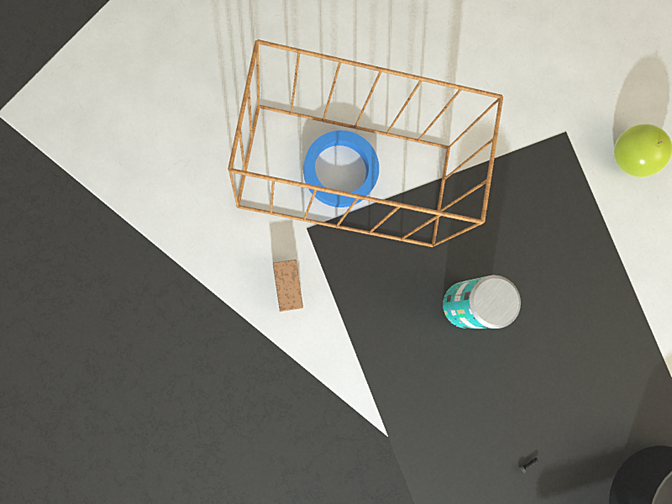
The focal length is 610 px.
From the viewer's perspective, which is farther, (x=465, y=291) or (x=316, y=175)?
(x=316, y=175)

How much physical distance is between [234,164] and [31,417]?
40.60 inches

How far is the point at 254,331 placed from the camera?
1.592 meters

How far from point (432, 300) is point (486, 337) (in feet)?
0.311

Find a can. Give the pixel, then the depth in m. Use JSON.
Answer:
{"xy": [482, 302], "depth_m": 0.752}

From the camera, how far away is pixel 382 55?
907 mm

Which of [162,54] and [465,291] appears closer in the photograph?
[465,291]

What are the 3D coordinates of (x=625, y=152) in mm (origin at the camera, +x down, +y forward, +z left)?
(-144, 881, -417)

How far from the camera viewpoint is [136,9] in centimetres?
87.2

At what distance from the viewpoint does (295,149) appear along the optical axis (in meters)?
0.874

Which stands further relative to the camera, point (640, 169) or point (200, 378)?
point (200, 378)

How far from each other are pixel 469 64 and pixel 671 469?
62.4cm

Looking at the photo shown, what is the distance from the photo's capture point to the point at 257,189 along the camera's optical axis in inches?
33.90

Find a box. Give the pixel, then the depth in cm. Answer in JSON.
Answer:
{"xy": [287, 286], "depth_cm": 81.5}

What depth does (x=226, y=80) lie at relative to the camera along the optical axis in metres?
0.875

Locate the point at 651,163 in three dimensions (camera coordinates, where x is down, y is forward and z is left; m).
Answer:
(-0.126, 0.868, -0.448)

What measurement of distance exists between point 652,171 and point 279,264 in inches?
21.69

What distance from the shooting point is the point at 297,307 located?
813mm

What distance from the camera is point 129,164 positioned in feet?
2.770
